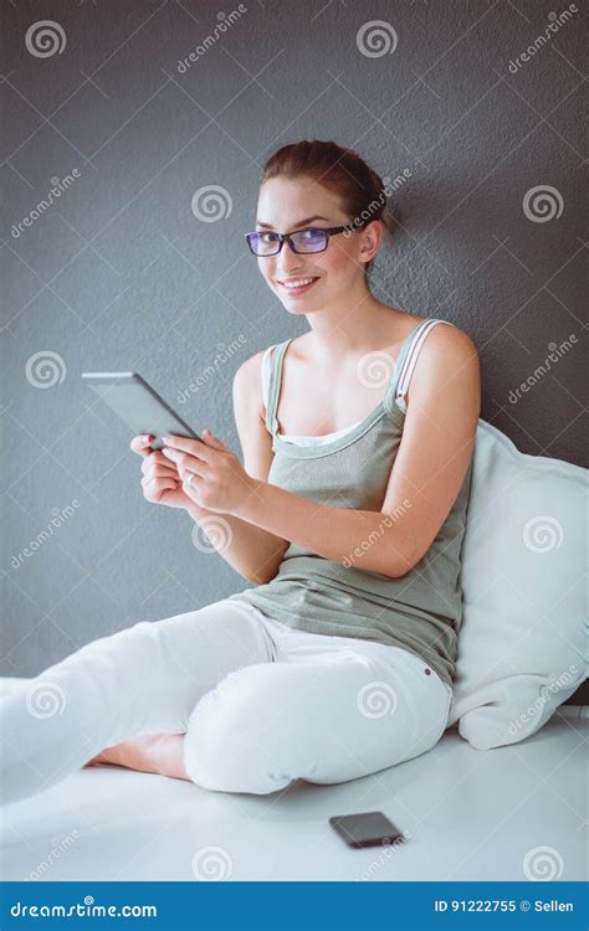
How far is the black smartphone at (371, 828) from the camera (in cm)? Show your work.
Opposite edges: (329, 820), (403, 839)
Real size parallel to the image plane ≈ 10.4 cm
Apparent size = sqrt((403 - 329)^2 + (839 - 820)^2) = 76 px
Focal length ≈ 980 px
Depth = focal length * real size / apparent size = 980 * 10.4 / 76 = 134.1 cm
